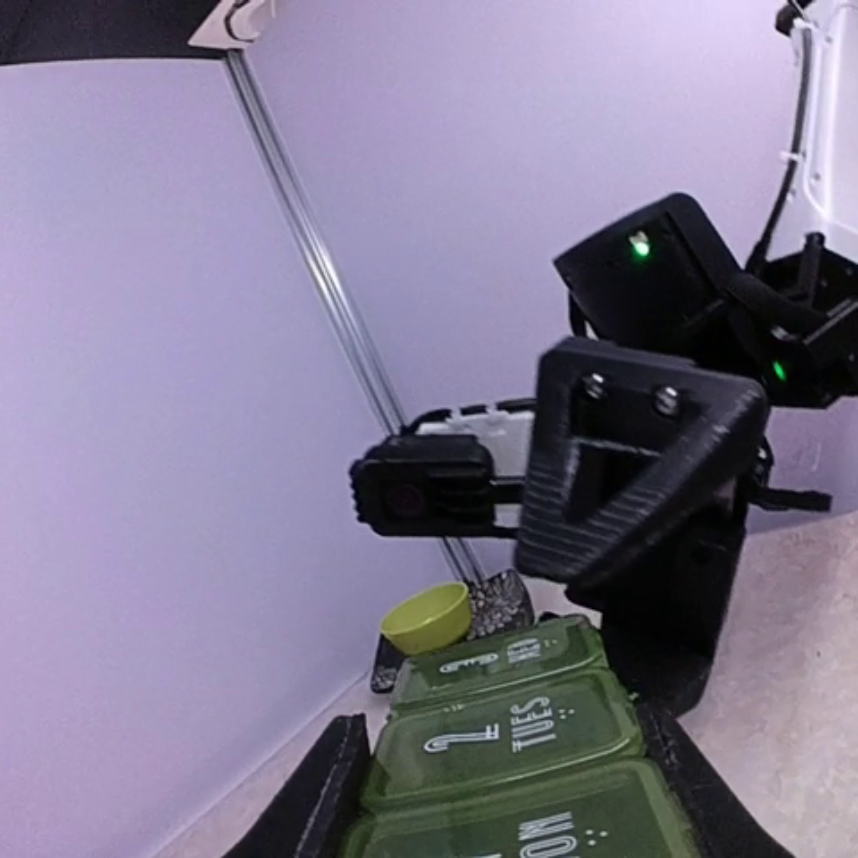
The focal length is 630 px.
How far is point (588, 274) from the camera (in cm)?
26.0
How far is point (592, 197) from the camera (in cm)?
68.4
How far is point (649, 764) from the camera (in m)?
0.075
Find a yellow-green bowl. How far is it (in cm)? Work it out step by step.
Position in the image: (431, 621)
Opposite edges: (387, 638), (470, 604)
Span in the image = √((470 − 387)² + (638 − 604)²) = 90 px
Real span ≈ 9.9 cm
Depth = focal length × real span ÷ span in the image = 630 × 9.9 ÷ 90 = 69.3 cm
